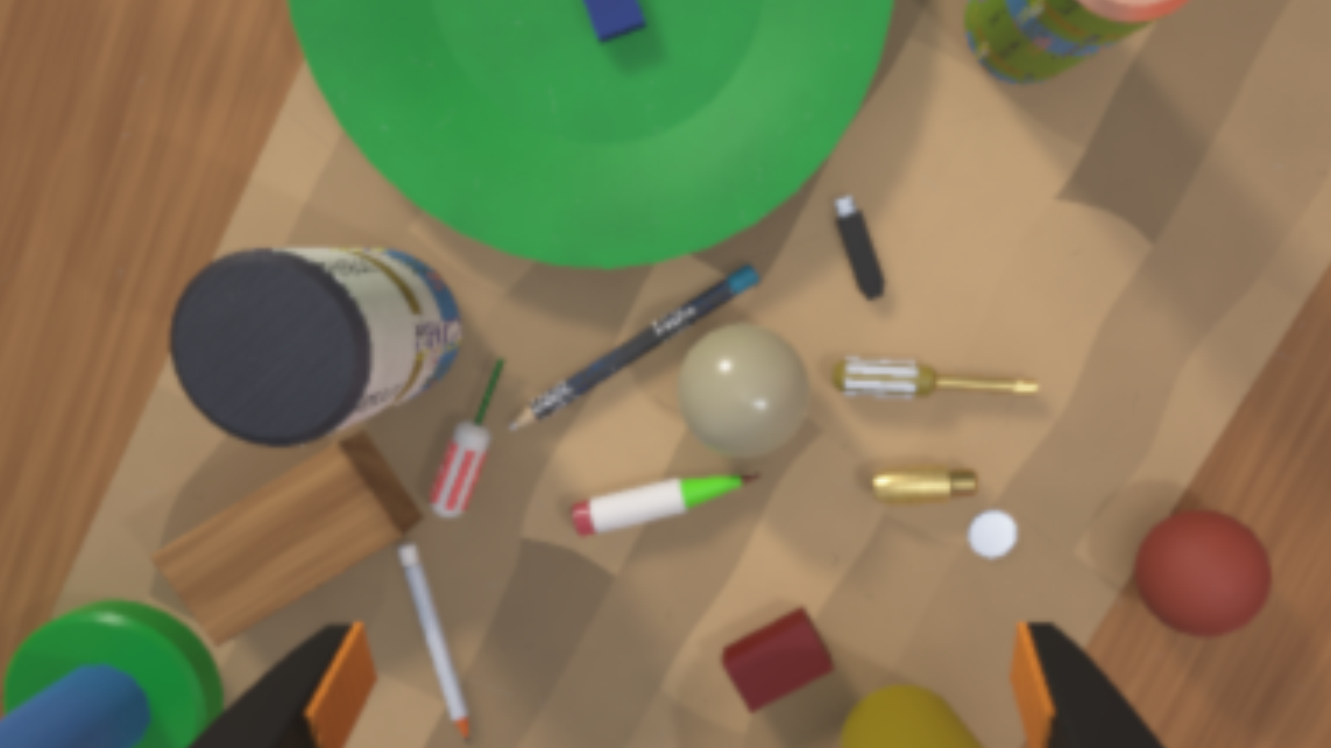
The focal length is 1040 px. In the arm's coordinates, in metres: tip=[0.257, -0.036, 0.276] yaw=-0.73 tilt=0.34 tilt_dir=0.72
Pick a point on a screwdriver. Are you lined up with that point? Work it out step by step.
Screwdriver: at (917, 379)
Spot straight below the gripper: (719, 414)
Gap right in the picture ≈ 0.085 m
Gap up in the picture ≈ 0.008 m
Picture right, in the arm's axes = (cos(yaw), sin(yaw)) = (cos(-0.73), sin(-0.73)) = (0.745, -0.667)
Picture up, in the arm's axes = (-sin(yaw), cos(yaw)) = (0.667, 0.745)
Move = gap right × picture right + gap up × picture up = 0.085 × (0.745, -0.667) + 0.008 × (0.667, 0.745) = (0.069, -0.051) m
New position = tip + move = (0.257, -0.036) + (0.069, -0.051) = (0.326, -0.087) m
Length of the move = √(0.069² + (-0.051)²) = 0.086 m
Lined up (within 0.02 m)? 0.086 ≥ 0.02, so no
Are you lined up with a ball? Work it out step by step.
Ball: at (742, 389)
Spot straight below the gripper: (719, 414)
Gap right in the picture ≈ 0.008 m
Gap up in the picture ≈ 0.010 m
Picture right, in the arm's axes = (cos(yaw), sin(yaw)) = (cos(-0.73), sin(-0.73)) = (0.745, -0.667)
Picture up, in the arm's axes = (-sin(yaw), cos(yaw)) = (0.667, 0.745)
Move = gap right × picture right + gap up × picture up = 0.008 × (0.745, -0.667) + 0.010 × (0.667, 0.745) = (0.013, 0.002) m
New position = tip + move = (0.257, -0.036) + (0.013, 0.002) = (0.270, -0.034) m
Length of the move = √(0.013² + 0.002²) = 0.013 m
Lined up (within 0.02 m)? 0.013 < 0.02, so yes
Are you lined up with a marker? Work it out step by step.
Marker: at (651, 501)
Spot straight below the gripper: (719, 414)
Gap right in the picture ≈ -0.032 m
Gap up in the picture ≈ -0.045 m
Picture right, in the arm's axes = (cos(yaw), sin(yaw)) = (cos(-0.73), sin(-0.73)) = (0.745, -0.667)
Picture up, in the arm's axes = (-sin(yaw), cos(yaw)) = (0.667, 0.745)
Move = gap right × picture right + gap up × picture up = -0.032 × (0.745, -0.667) + (-0.045) × (0.667, 0.745) = (-0.054, -0.012) m
New position = tip + move = (0.257, -0.036) + (-0.054, -0.012) = (0.203, -0.048) m
Length of the move = √((-0.054)² + (-0.012)²) = 0.055 m
Lined up (within 0.02 m)? 0.055 ≥ 0.02, so no
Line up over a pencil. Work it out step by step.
Pencil: at (637, 344)
Spot straight below the gripper: (719, 414)
Gap right in the picture ≈ -0.037 m
Gap up in the picture ≈ 0.025 m
Picture right, in the arm's axes = (cos(yaw), sin(yaw)) = (cos(-0.73), sin(-0.73)) = (0.745, -0.667)
Picture up, in the arm's axes = (-sin(yaw), cos(yaw)) = (0.667, 0.745)
Move = gap right × picture right + gap up × picture up = -0.037 × (0.745, -0.667) + 0.025 × (0.667, 0.745) = (-0.011, 0.043) m
New position = tip + move = (0.257, -0.036) + (-0.011, 0.043) = (0.246, 0.007) m
Length of the move = √((-0.011)² + 0.043²) = 0.044 m
Lined up already (within 0.02 m)? 0.044 ≥ 0.02, so no
